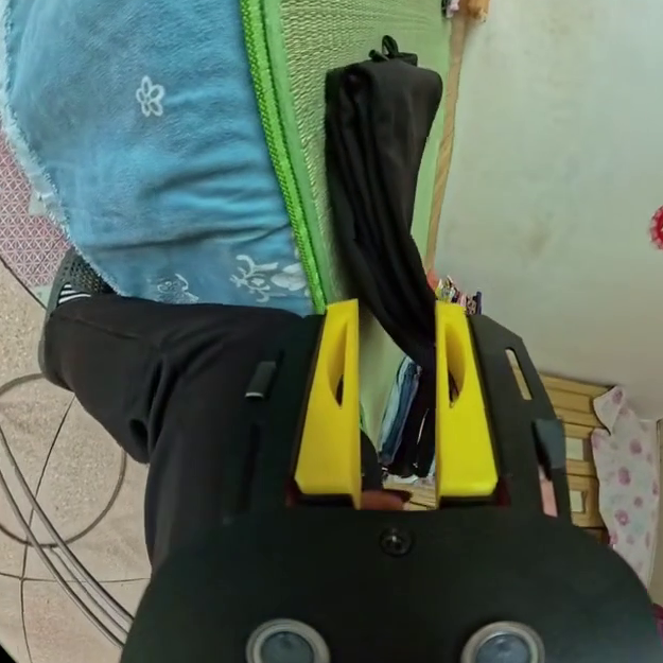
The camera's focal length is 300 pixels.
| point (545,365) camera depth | 2.8 m |
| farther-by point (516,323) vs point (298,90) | 2.2 m |
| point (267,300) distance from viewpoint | 0.6 m |
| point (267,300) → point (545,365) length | 3.4 m |
